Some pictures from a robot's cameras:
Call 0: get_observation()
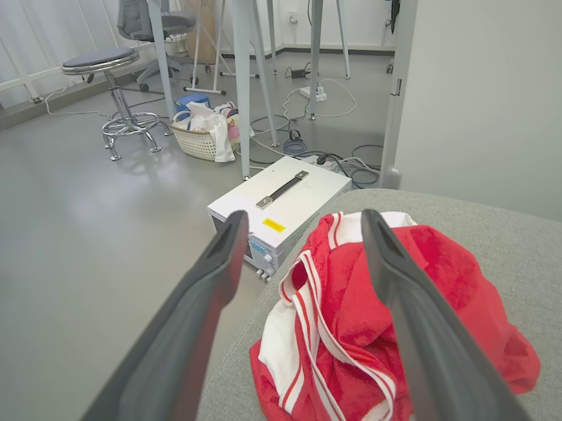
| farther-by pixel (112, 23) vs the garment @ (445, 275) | 210.8 centimeters. |
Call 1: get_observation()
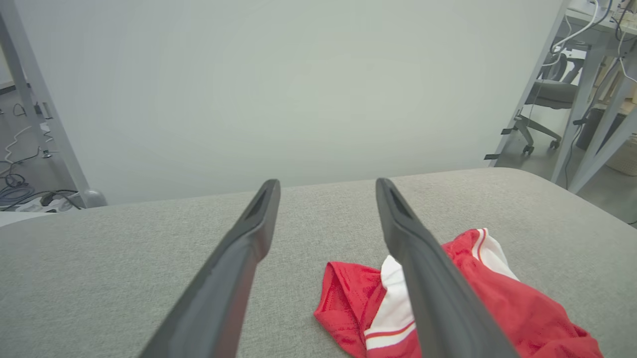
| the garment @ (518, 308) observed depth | 18.3 centimeters. |
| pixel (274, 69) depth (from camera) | 52.0 centimeters. |
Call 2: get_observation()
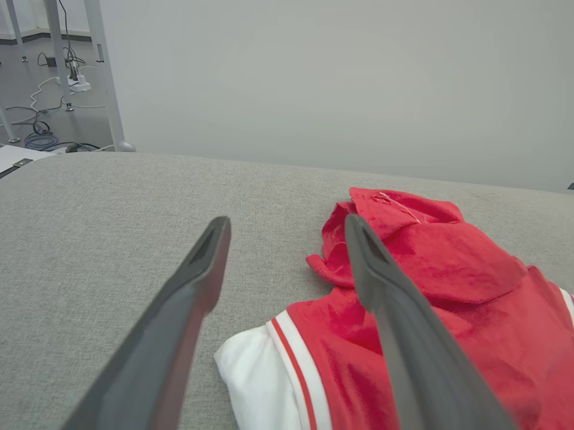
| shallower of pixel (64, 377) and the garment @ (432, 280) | Pixel (64, 377). |
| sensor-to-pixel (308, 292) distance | 26.2 centimeters. |
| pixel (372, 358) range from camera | 18.5 centimeters. |
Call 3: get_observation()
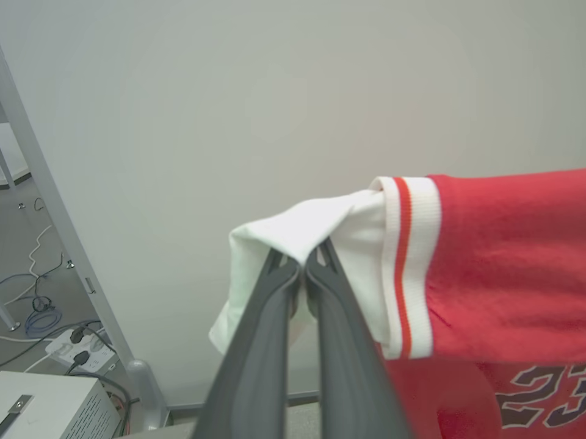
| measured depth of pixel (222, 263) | 48.2 centimeters. |
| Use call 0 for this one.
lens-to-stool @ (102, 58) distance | 117.0 centimeters. |
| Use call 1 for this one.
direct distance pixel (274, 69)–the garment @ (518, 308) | 53.1 centimeters. |
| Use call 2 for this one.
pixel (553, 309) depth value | 27.2 centimeters. |
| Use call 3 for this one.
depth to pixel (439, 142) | 41.4 centimeters. |
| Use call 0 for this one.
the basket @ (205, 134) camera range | 120.7 centimeters. |
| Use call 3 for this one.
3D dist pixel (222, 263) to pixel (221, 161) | 17.1 centimeters. |
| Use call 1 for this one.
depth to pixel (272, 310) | 22.8 centimeters. |
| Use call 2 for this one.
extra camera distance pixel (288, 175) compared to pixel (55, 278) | 18.8 centimeters. |
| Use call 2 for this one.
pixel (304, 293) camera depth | 26.1 centimeters. |
